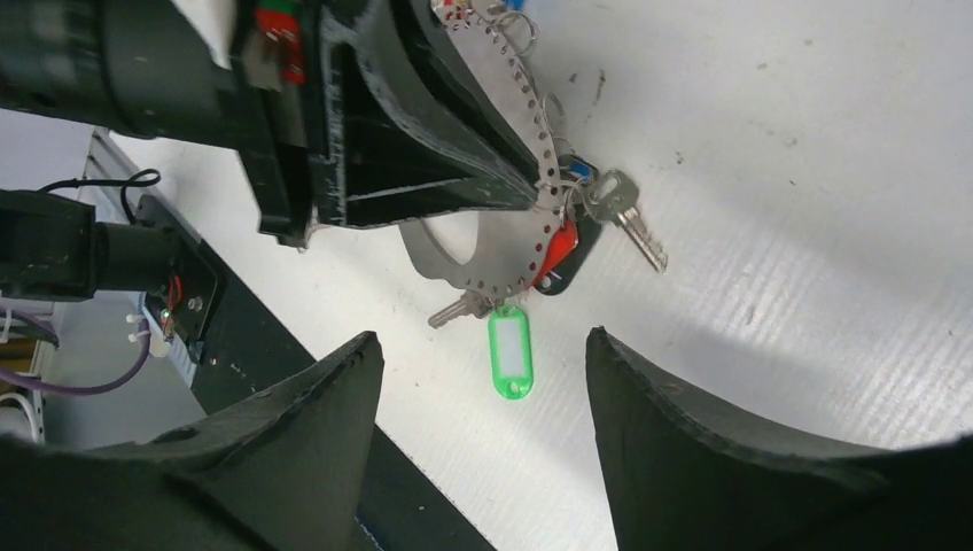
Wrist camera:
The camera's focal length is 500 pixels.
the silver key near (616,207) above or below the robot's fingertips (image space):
above
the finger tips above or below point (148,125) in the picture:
below
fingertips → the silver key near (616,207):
0.114 metres
